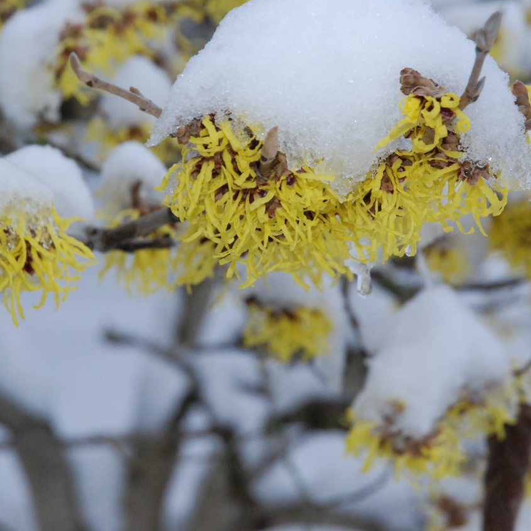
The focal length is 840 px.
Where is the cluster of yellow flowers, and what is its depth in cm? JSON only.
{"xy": [309, 202], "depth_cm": 20.6}
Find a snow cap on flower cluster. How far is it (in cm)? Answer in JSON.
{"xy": [341, 74], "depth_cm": 21.5}
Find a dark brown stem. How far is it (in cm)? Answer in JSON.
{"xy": [481, 56], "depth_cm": 18.1}
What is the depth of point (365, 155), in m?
0.213
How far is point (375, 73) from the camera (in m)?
0.213
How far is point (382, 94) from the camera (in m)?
0.212
